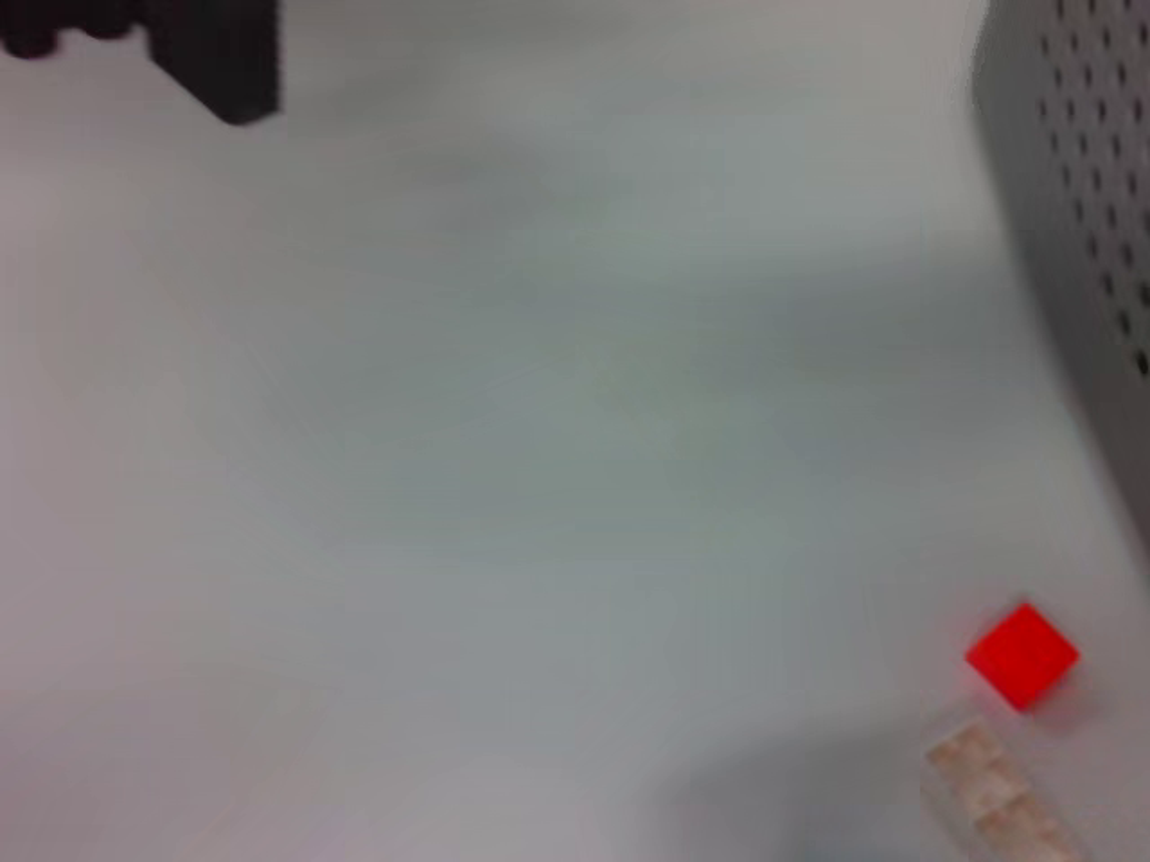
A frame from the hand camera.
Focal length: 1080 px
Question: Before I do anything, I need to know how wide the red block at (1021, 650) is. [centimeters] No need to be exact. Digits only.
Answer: 2

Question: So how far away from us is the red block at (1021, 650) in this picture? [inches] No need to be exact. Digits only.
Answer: 9

